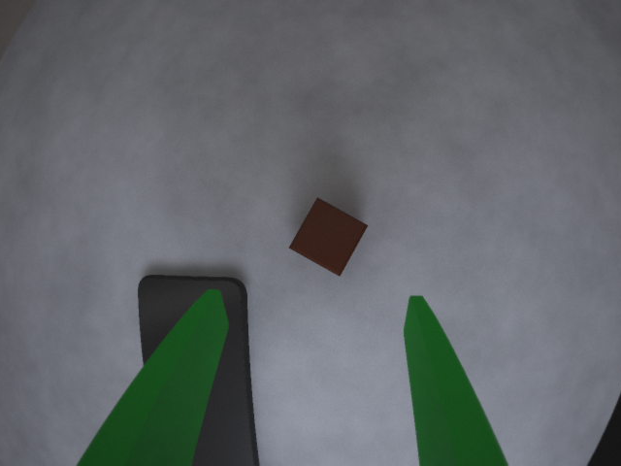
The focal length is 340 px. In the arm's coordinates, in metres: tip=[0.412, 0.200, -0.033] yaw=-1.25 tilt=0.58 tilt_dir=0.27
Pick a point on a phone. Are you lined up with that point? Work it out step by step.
Phone: at (233, 374)
Going straight down, the gripper lands at: (319, 293)
Error right in the picture ≈ -0.047 m
Error up in the picture ≈ -0.047 m
Picture right, in the arm's axes = (cos(yaw), sin(yaw)) = (cos(-1.25), sin(-1.25)) = (0.315, -0.949)
Picture up, in the arm's axes = (-sin(yaw), cos(yaw)) = (0.949, 0.315)
Move = error right × picture right + error up × picture up = -0.047 × (0.315, -0.949) + (-0.047) × (0.949, 0.315) = (-0.059, 0.030) m
New position = tip + move = (0.412, 0.200) + (-0.059, 0.030) = (0.353, 0.230) m
Length of the move = √((-0.059)² + 0.030²) = 0.066 m
Lined up (within 0.02 m)? 0.066 ≥ 0.02, so no
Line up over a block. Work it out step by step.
Block: at (328, 236)
Going straight down, the gripper lands at: (319, 293)
Error right in the picture ≈ 0.005 m
Error up in the picture ≈ 0.030 m
Picture right, in the arm's axes = (cos(yaw), sin(yaw)) = (cos(-1.25), sin(-1.25)) = (0.315, -0.949)
Picture up, in the arm's axes = (-sin(yaw), cos(yaw)) = (0.949, 0.315)
Move = error right × picture right + error up × picture up = 0.005 × (0.315, -0.949) + 0.030 × (0.949, 0.315) = (0.030, 0.005) m
New position = tip + move = (0.412, 0.200) + (0.030, 0.005) = (0.442, 0.205) m
Length of the move = √(0.030² + 0.005²) = 0.030 m
Lined up already (within 0.02 m)? 0.030 ≥ 0.02, so no
